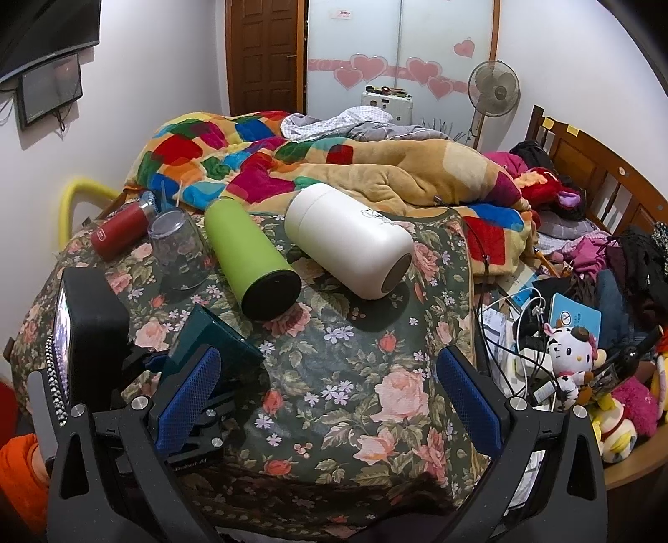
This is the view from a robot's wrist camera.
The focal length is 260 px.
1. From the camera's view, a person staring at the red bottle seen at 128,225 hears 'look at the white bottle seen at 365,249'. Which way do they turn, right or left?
right
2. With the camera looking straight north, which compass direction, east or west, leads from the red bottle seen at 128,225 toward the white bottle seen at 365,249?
east
